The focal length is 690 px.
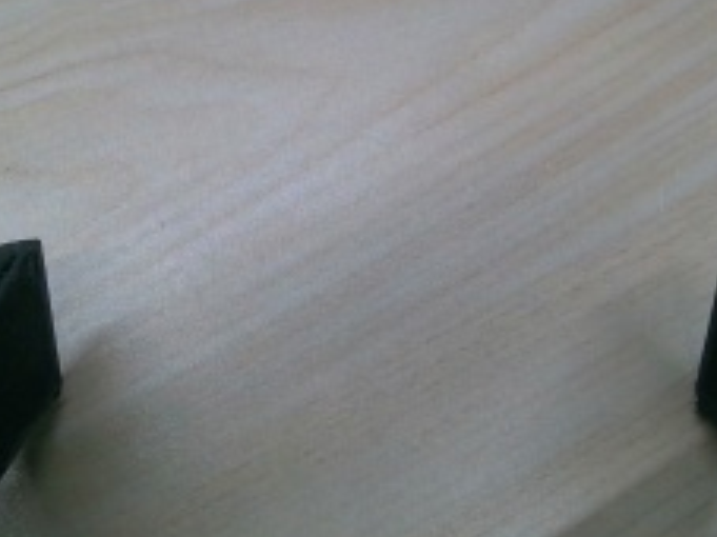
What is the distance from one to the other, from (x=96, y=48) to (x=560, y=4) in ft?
0.289

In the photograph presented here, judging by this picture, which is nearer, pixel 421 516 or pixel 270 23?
pixel 421 516

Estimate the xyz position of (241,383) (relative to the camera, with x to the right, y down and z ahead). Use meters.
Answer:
(-0.017, 0.017, 0.100)

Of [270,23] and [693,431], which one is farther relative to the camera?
[270,23]

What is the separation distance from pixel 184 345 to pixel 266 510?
0.026m

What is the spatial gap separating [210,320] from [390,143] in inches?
1.68

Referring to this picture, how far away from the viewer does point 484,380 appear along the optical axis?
0.102 m

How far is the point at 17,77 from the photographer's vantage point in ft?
0.391

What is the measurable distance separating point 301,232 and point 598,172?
5.1 centimetres

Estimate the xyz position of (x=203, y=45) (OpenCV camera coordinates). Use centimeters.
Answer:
(-2.9, -4.1, 12.4)

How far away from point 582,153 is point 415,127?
2.9cm

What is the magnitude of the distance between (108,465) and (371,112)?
0.232 ft

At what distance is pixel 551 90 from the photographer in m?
0.123

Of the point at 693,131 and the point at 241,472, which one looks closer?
the point at 241,472

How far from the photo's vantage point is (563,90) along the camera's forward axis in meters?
0.123

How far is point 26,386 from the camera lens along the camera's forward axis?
78 millimetres

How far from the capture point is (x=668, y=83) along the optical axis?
0.408 feet

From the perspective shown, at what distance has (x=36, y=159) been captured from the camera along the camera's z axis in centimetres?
11.3

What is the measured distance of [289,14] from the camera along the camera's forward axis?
0.418 ft

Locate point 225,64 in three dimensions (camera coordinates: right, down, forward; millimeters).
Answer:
(-24, -37, 122)

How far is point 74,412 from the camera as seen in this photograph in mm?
97
